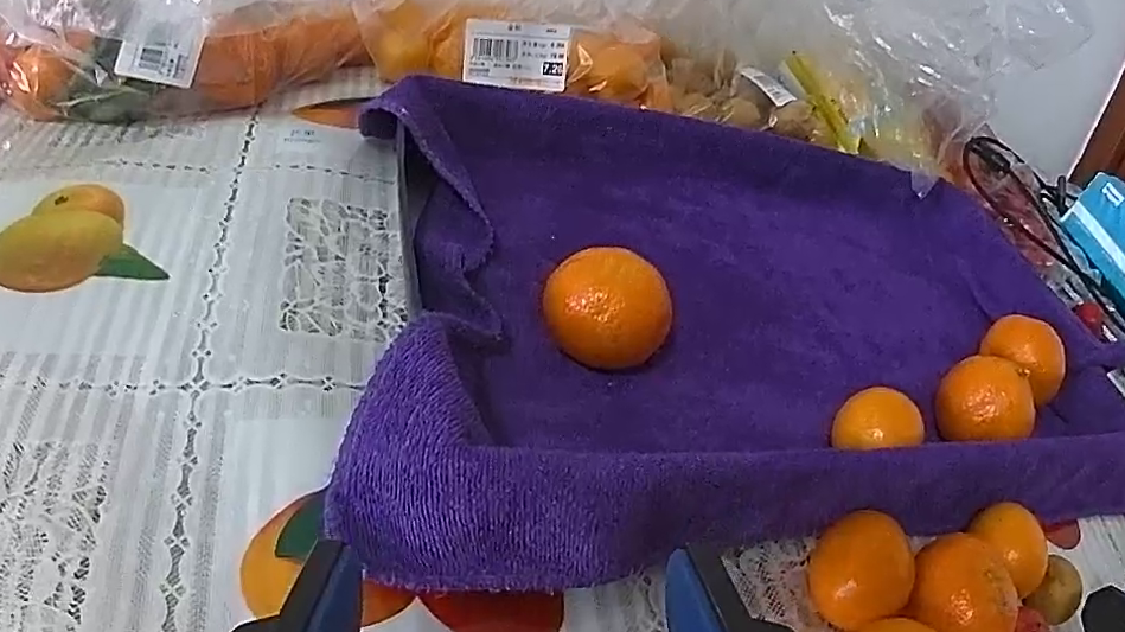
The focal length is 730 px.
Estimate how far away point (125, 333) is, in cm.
20.6
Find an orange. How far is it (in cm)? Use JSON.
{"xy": [608, 300], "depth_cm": 21.9}
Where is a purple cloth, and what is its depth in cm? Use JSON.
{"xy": [490, 460], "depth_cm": 15.8}
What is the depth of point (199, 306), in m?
0.221
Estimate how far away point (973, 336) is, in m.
0.316
